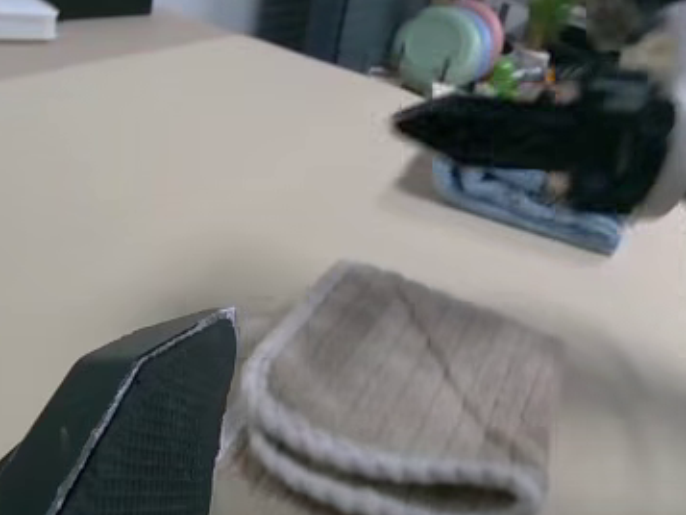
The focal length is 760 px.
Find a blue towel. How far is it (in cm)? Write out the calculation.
Position in the image: (506, 196)
Opposite edges: (432, 168), (621, 228)
Size in the image = sqrt((621 - 432)**2 + (228 - 168)**2) = 198 px
Real size ~ 14.4 cm
Depth = focal length * real size / size in the image = 760 * 14.4 / 198 = 55.3 cm
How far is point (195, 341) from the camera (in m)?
0.090
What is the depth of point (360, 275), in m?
0.395
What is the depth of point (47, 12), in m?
0.653
